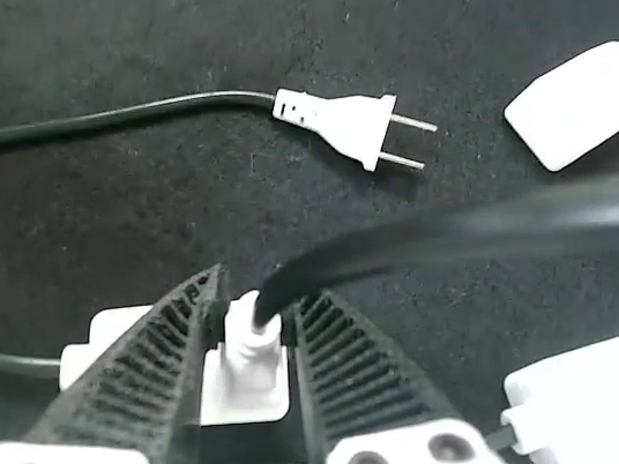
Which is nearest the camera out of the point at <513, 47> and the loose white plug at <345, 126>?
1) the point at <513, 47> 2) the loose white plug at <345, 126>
2
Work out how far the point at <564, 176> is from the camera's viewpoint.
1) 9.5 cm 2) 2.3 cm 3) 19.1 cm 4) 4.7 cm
3
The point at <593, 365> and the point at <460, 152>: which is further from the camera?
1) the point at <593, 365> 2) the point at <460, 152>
2
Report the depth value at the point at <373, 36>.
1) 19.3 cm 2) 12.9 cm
1
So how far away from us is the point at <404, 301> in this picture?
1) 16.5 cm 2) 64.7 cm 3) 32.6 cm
1
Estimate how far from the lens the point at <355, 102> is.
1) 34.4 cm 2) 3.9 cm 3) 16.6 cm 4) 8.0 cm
3
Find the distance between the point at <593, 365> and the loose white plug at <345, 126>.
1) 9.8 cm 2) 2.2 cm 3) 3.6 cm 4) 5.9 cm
1
